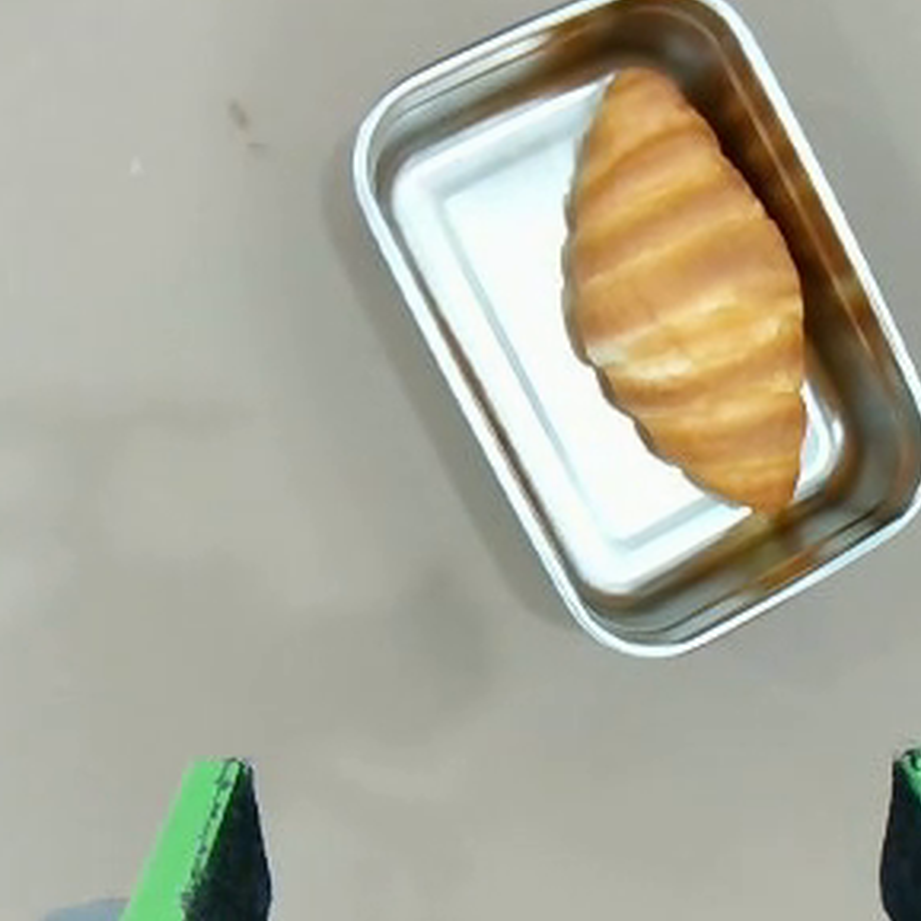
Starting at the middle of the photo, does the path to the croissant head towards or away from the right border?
Towards
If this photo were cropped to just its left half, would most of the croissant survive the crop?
No
